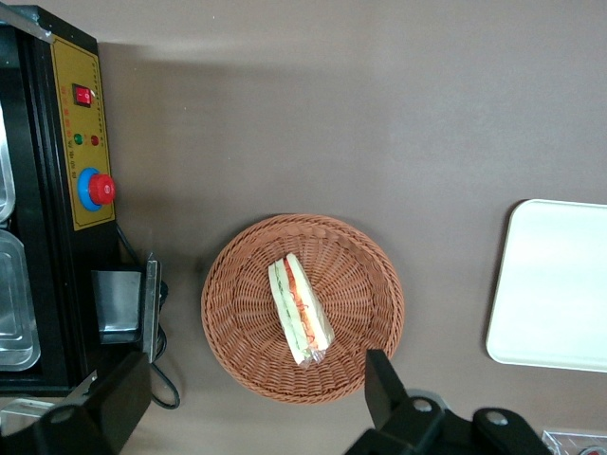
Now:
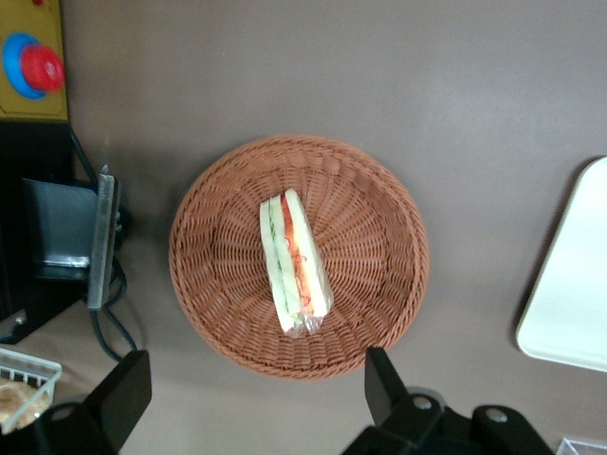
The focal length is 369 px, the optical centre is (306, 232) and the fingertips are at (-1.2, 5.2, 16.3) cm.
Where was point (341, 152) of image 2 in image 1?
[325, 223]
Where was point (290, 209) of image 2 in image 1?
[292, 268]
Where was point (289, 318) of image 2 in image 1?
[300, 353]
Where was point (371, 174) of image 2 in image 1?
[349, 237]
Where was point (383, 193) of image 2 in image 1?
[361, 249]
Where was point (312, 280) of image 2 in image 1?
[314, 322]
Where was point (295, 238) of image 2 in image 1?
[298, 291]
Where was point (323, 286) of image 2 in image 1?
[323, 326]
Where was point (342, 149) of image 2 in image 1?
[325, 221]
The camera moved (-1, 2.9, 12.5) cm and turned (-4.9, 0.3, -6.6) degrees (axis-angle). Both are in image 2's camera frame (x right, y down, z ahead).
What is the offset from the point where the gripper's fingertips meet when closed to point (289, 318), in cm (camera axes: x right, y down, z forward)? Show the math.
Match in image 1: (300, 353)
Lens distortion: small
Corrected for the turn = (300, 353) rotated by (4.9, -0.3, 6.6) degrees = (286, 317)
Disparity in x = 286 - 289 = -3 px, too small to triangulate
Estimated depth ≈ 35.3 cm
Right of the camera = (x - centre x) * depth / focal length = (289 - 306) * 35.3 / 369 = -1.6 cm
Down from the camera = (y - centre y) * depth / focal length = (318 - 232) * 35.3 / 369 = 8.2 cm
From the fingertips = (right, down, depth) - fingertips = (-1.6, 8.2, 35.3) - (-1.2, 5.2, 16.3) = (-0.4, 3.0, 19.0) cm
Is that point where the fingertips would close? no
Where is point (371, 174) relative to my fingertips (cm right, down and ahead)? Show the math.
Match in image 1: (349, 237)
Lens distortion: small
Corrected for the turn = (349, 237) rotated by (4.9, -0.3, 6.6) degrees = (348, 210)
Disparity in y = 210 - 174 = 36 px
Pixels from centre = 210 - 232 = -22 px
Depth = (focal length * move down - pixels from centre * move ahead) / disparity = (369 * 2.9 - (-22) * 12.5) / 36 = (1070.1 - (-275)) / 36 = 1345.1 / 36 = 37.4 cm
Right of the camera = (x - centre x) * depth / focal length = (371 - 306) * 37.4 / 369 = 6.6 cm
Down from the camera = (y - centre y) * depth / focal length = (174 - 232) * 37.4 / 369 = -5.9 cm
From the fingertips = (right, down, depth) - fingertips = (6.6, -5.9, 37.4) - (-1.2, 5.2, 16.3) = (7.8, -11.1, 21.1) cm
Is that point where the fingertips would close? no
